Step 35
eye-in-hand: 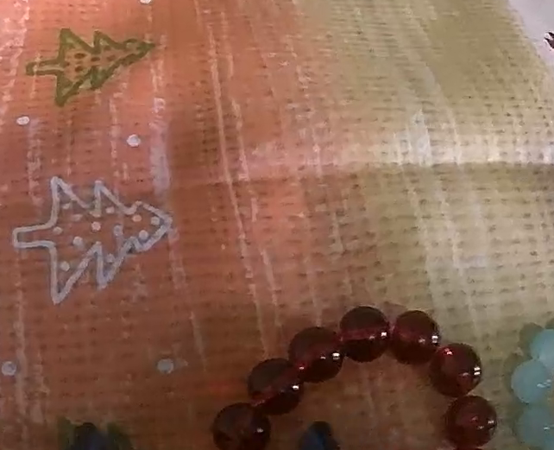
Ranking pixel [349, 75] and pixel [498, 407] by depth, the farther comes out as pixel [349, 75].
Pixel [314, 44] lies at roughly 17.8 cm from the camera.
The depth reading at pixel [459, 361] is 12.4 cm.
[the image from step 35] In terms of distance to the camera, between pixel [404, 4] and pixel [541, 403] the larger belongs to pixel [404, 4].
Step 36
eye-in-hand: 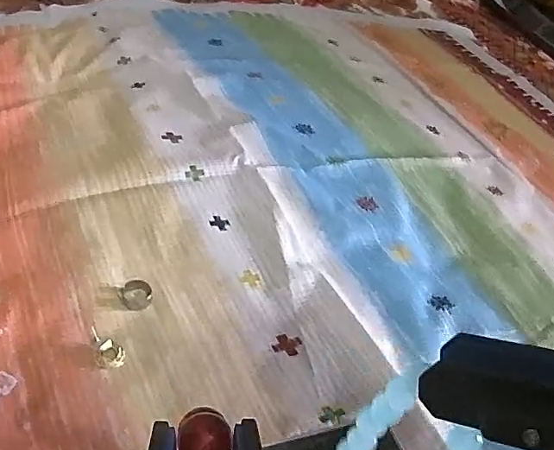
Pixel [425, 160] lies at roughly 56.6 cm from the camera.
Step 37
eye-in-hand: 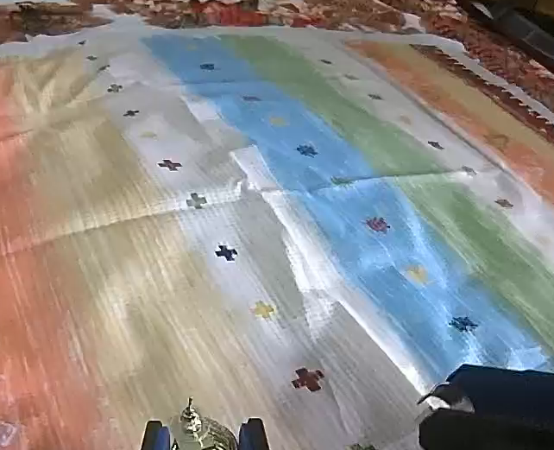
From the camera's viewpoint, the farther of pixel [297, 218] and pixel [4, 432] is pixel [297, 218].
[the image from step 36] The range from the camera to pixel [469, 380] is 13.7 cm.
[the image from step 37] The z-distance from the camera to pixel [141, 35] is 71.7 cm.
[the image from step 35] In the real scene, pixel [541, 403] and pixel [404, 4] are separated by 15.4 cm, point to point.
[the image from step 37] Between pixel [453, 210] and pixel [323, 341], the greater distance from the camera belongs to pixel [453, 210].
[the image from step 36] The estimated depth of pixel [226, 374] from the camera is 30.7 cm.
